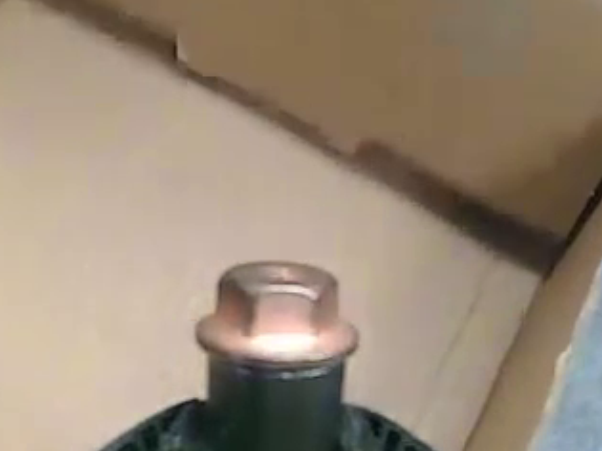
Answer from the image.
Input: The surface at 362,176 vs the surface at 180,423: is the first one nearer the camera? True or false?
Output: False
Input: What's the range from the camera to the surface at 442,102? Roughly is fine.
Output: 184mm
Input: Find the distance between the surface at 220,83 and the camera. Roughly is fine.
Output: 210mm
